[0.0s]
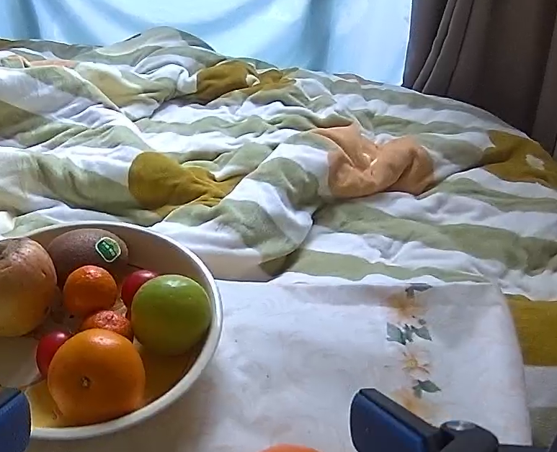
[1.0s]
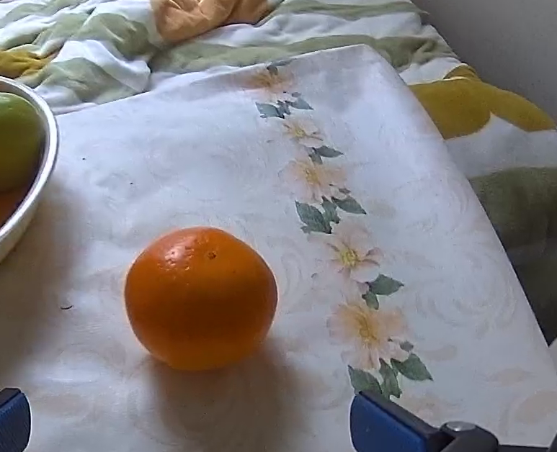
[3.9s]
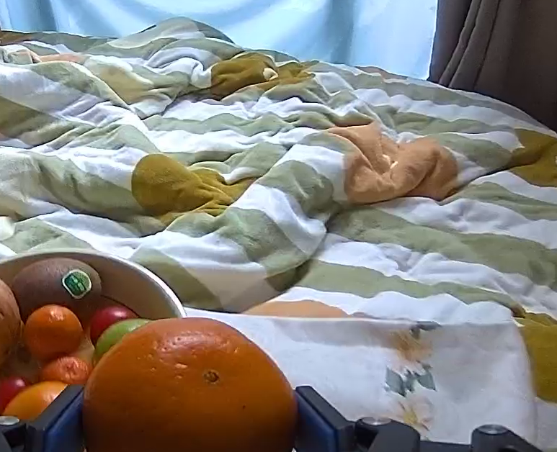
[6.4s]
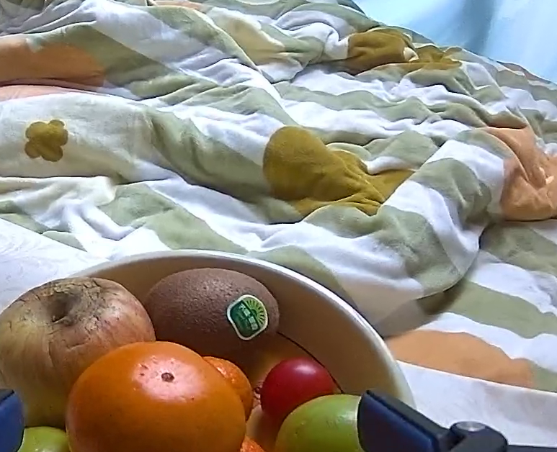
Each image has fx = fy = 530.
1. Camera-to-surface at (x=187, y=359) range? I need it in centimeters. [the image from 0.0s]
34 cm from the camera.
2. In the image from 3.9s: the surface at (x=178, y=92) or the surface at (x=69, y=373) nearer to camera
The surface at (x=69, y=373) sits closer.
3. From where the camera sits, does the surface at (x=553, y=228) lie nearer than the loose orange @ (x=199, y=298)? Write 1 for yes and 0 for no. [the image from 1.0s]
0
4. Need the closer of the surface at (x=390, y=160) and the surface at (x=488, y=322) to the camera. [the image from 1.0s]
It looks like the surface at (x=488, y=322) is nearer.
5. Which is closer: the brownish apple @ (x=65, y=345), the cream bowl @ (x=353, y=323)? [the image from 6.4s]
The brownish apple, I think.
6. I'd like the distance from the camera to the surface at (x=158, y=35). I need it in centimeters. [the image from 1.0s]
The camera is 73 cm from the surface at (x=158, y=35).
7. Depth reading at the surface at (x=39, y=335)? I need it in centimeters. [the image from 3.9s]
Estimated at 29 cm.
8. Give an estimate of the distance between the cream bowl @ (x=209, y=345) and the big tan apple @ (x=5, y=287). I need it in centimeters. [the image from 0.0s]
Around 13 cm, point to point.
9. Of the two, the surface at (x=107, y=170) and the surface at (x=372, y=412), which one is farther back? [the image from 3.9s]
The more distant is the surface at (x=107, y=170).
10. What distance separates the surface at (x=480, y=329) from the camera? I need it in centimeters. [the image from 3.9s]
The surface at (x=480, y=329) sits about 37 cm away.
